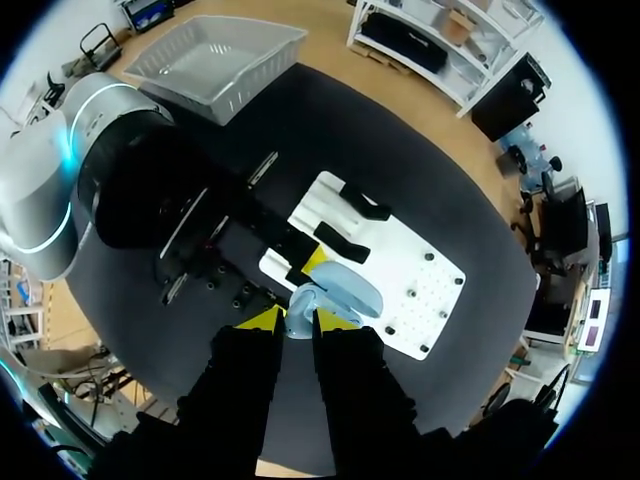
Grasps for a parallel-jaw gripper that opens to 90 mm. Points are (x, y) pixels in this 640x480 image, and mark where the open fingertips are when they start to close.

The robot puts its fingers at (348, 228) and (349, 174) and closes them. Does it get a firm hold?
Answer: Yes

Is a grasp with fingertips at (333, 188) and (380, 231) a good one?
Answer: Yes

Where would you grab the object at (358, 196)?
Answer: [[352, 219], [368, 193]]

